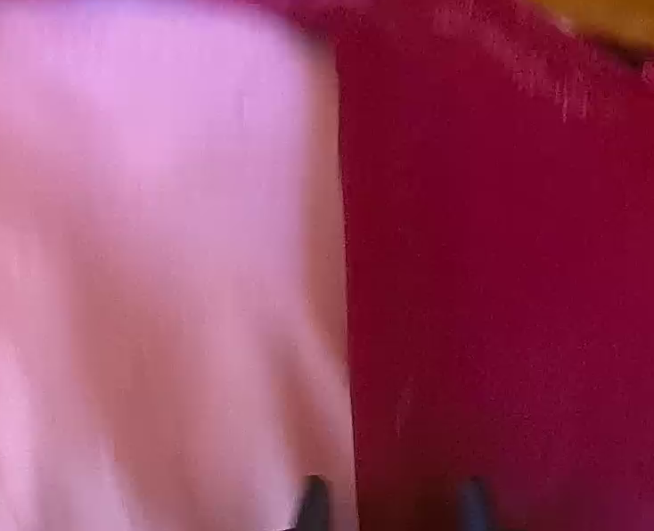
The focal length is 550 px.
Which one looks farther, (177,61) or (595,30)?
(595,30)

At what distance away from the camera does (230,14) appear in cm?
23.2

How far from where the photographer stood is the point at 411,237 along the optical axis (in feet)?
0.578

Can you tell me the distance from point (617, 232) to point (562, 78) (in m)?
0.130

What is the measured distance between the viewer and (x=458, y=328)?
0.159 meters

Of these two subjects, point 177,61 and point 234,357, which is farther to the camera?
point 177,61

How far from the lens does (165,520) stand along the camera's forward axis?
0.340ft

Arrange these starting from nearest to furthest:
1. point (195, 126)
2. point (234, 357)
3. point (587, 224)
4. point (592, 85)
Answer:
point (234, 357) → point (195, 126) → point (587, 224) → point (592, 85)

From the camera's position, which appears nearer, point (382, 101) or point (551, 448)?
point (551, 448)

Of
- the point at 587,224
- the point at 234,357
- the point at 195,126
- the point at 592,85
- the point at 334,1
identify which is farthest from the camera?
the point at 592,85

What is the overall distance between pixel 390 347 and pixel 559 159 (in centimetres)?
14.6

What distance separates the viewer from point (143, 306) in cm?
13.4

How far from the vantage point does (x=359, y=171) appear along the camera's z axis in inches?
7.38

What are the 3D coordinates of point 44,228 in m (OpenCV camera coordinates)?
(-0.079, -0.013, 0.139)

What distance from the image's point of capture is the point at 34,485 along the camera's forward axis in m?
0.099

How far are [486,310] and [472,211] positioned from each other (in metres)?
0.044

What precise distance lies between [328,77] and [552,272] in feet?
0.394

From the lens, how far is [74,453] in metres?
0.106

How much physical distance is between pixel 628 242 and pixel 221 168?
16.9 centimetres

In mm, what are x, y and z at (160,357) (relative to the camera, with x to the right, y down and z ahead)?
(-40, 21, 127)

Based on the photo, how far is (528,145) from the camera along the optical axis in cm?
23.4

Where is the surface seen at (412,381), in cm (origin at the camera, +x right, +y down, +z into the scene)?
(2.3, 3.1, 14.2)

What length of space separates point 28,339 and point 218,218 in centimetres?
6.5
